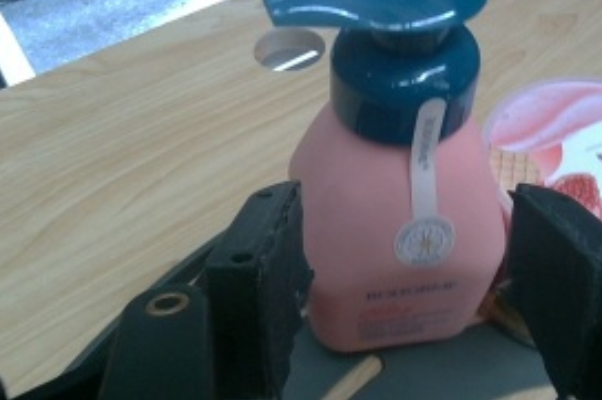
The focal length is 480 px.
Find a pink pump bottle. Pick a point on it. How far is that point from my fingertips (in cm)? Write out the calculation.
Where the fingertips would meet: pixel (404, 237), depth ≈ 11.4 cm
Pink pump bottle: pixel (390, 166), depth ≈ 12.6 cm
Ahead = object depth − fingertip depth = 12.6 − 11.4 = 1.2 cm
Right of the fingertips ≈ -0.2 cm
Down from the fingertips ≈ -1.8 cm
Total distance = √(ahead² + right² + down²) = √(1.2² + (-0.2)² + (-1.8)²) = 2.2 cm
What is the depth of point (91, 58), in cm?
32.8
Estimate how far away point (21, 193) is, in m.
0.26
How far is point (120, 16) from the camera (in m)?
1.42
